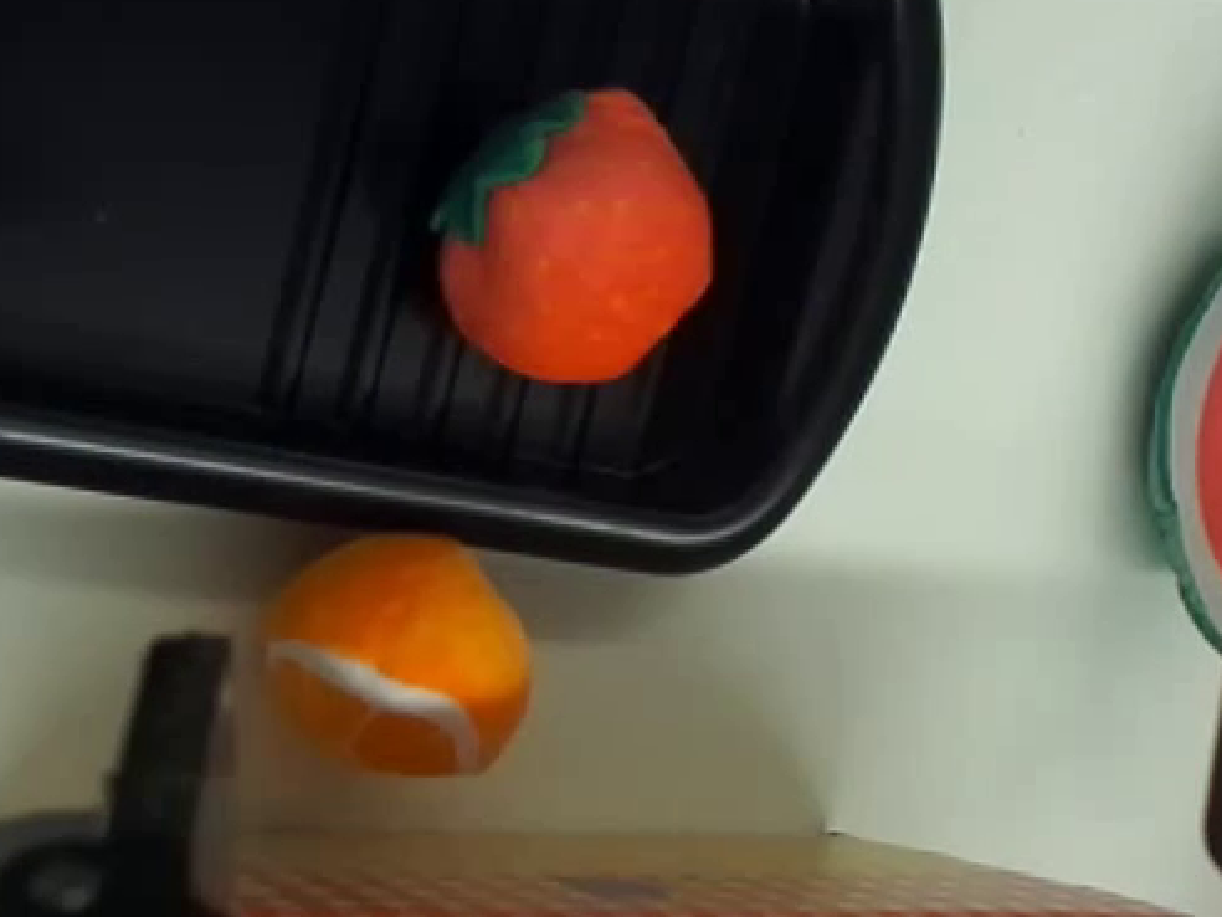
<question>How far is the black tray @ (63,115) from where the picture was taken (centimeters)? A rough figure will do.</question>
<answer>34 cm</answer>
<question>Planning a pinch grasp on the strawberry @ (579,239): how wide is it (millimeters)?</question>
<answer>55 mm</answer>
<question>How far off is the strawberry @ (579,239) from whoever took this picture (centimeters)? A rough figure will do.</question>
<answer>34 cm</answer>
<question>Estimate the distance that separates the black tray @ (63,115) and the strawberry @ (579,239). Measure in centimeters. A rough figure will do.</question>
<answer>10 cm</answer>
